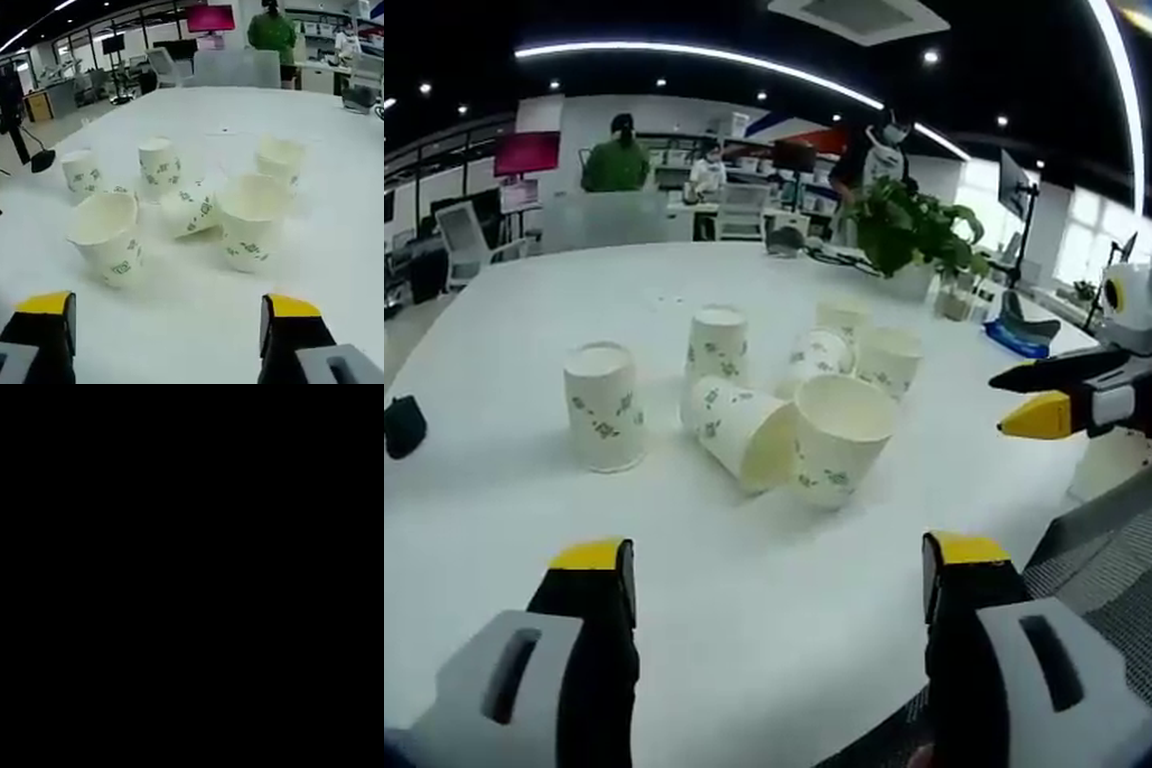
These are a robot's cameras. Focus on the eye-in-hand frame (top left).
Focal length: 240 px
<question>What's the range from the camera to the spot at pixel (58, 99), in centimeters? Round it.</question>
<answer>392 cm</answer>
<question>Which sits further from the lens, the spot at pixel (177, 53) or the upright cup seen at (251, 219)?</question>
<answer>The spot at pixel (177, 53)</answer>
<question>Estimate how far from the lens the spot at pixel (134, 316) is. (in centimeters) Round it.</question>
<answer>20 cm</answer>
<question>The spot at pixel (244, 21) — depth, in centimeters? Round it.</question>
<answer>383 cm</answer>
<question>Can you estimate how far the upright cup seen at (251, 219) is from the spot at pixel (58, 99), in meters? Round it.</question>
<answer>4.98 m</answer>
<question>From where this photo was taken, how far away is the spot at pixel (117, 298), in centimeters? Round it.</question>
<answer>22 cm</answer>
